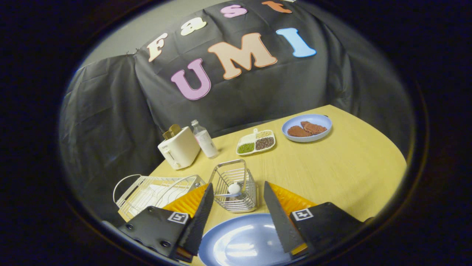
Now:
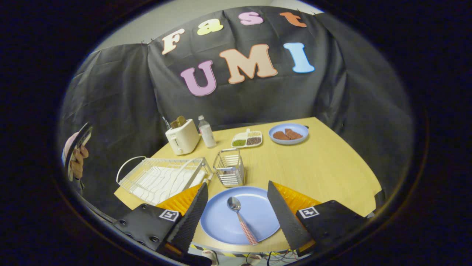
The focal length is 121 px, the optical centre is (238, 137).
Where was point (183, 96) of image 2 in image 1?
[177, 102]
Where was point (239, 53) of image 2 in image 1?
[229, 45]
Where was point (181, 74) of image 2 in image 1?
[172, 79]
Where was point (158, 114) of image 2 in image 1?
[154, 125]
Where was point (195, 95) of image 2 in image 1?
[190, 100]
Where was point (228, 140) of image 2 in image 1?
[233, 145]
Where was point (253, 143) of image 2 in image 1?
[264, 147]
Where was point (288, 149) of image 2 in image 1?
[311, 148]
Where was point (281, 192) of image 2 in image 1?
on the gripper
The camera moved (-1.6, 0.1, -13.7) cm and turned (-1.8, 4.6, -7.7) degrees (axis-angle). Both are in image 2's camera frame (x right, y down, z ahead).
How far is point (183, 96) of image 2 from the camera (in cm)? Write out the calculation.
Same point in image 1: (177, 102)
Lens distortion: too large to triangulate
Depth ≈ 91.4 cm
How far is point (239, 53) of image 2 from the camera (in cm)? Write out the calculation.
Same point in image 1: (229, 45)
Lens distortion: too large to triangulate
Depth ≈ 65.9 cm
